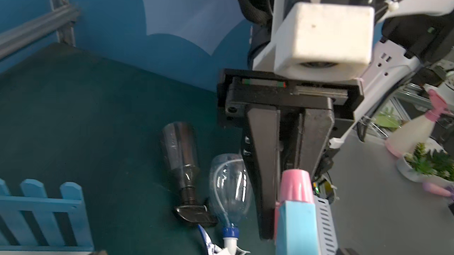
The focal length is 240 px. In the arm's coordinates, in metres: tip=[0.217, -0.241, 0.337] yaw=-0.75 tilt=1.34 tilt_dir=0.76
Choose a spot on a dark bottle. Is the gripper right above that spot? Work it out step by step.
Dark bottle: at (180, 152)
Going straight down, the gripper lands: below the image
Error right in the image ~ -0.016 m
Error up in the image ~ 0.254 m
Image right, in the arm's axes = (cos(yaw), sin(yaw)) = (cos(-0.75), sin(-0.75)) = (0.732, -0.682)
Image up, in the arm's axes = (-sin(yaw), cos(yaw)) = (0.682, 0.732)
Move = error right * image right + error up * image up = -0.016 * (0.732, -0.682) + 0.254 * (0.682, 0.732) = (0.162, 0.197) m
Goal = tip + move = (0.217, -0.241) + (0.162, 0.197) = (0.379, -0.044) m
Distance to move = sqrt(0.162**2 + 0.197**2) = 0.255 m
Lined up (within 0.02 m)? 0.255 >= 0.02, so no
